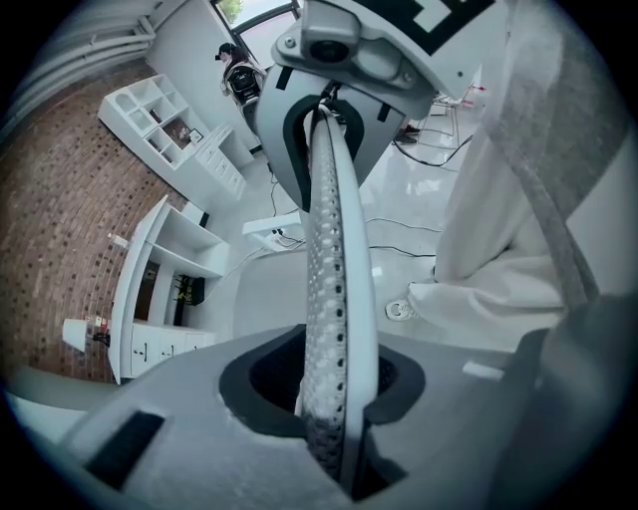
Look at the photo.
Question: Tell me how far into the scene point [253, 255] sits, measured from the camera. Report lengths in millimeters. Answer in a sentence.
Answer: Along the camera's viewing axis, point [253, 255] is 1221 millimeters out.

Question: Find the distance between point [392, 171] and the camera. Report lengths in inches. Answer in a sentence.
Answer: In camera coordinates, point [392, 171] has a depth of 45.3 inches.

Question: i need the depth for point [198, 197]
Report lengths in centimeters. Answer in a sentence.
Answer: In camera coordinates, point [198, 197] has a depth of 149.9 centimeters.

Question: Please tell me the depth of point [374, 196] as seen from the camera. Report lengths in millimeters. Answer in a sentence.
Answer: Looking through the camera, point [374, 196] is about 1096 millimeters away.

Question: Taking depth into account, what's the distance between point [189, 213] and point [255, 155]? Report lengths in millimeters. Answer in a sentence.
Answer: Point [189, 213] and point [255, 155] are 1365 millimeters apart.

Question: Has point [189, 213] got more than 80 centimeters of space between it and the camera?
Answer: Yes.

